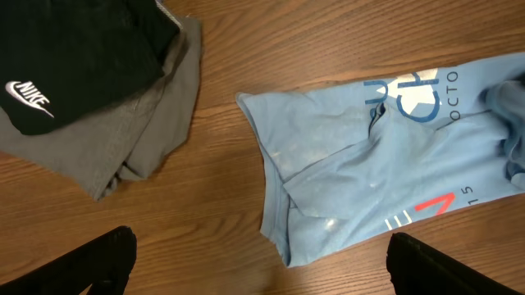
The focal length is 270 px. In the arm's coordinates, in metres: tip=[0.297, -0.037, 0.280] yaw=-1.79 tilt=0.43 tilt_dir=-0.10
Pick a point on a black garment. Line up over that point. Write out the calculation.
Black garment: at (84, 46)
Where the gripper would land: (273, 165)
Error right in the picture ≈ -0.180 m
Error up in the picture ≈ 0.126 m
Picture right, in the arm's axes = (cos(yaw), sin(yaw)) = (cos(-1.79), sin(-1.79)) = (-0.217, -0.976)
Picture up, in the arm's axes = (-sin(yaw), cos(yaw)) = (0.976, -0.217)
Move = error right × picture right + error up × picture up = -0.180 × (-0.217, -0.976) + 0.126 × (0.976, -0.217) = (0.162, 0.148) m
Goal = tip + move = (0.297, -0.037) + (0.162, 0.148) = (0.459, 0.111) m
Length of the move = √(0.162² + 0.148²) = 0.219 m
Lined up already (within 0.02 m)? 0.219 ≥ 0.02, so no
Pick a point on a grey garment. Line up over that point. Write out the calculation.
Grey garment: at (111, 147)
Where the gripper would land: (273, 165)
Error right in the picture ≈ -0.185 m
Error up in the picture ≈ 0.027 m
Picture right, in the arm's axes = (cos(yaw), sin(yaw)) = (cos(-1.79), sin(-1.79)) = (-0.217, -0.976)
Picture up, in the arm's axes = (-sin(yaw), cos(yaw)) = (0.976, -0.217)
Move = error right × picture right + error up × picture up = -0.185 × (-0.217, -0.976) + 0.027 × (0.976, -0.217) = (0.066, 0.175) m
Goal = tip + move = (0.297, -0.037) + (0.066, 0.175) = (0.363, 0.138) m
Length of the move = √(0.066² + 0.175²) = 0.187 m
Lined up already (within 0.02 m)? 0.187 ≥ 0.02, so no
